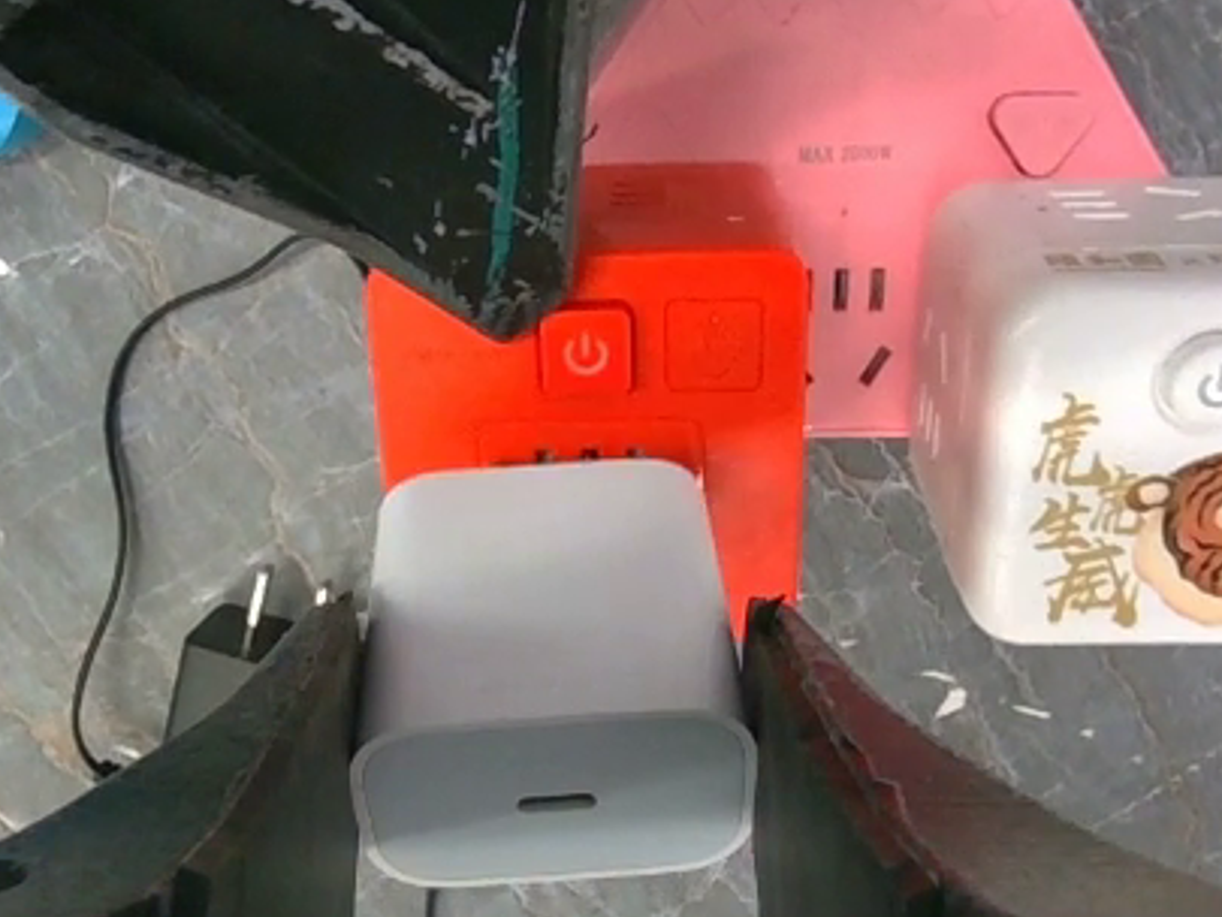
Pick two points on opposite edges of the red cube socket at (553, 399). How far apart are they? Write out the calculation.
Physical size ≈ 5.7 cm
Edges: (375, 399), (804, 399)
Size in pixels = 804 - 375 = 429 px
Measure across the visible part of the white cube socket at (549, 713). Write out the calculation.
Physical size ≈ 4.9 cm
Edges: (535, 465), (559, 878)
Size in pixels = sqrt((559 - 535)^2 + (878 - 465)^2) = 414 px
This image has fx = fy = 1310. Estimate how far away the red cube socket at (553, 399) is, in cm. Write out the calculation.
Distance from the camera = focal length * physical size / size in pixels = 1310 * 5.7 / 429 = 17.4 cm
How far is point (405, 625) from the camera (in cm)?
14.0
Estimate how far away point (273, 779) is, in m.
0.093
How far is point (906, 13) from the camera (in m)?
0.209
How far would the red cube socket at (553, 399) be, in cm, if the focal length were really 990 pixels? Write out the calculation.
Distance from the camera = focal length * physical size / size in pixels = 990 * 5.7 / 429 = 13.2 cm
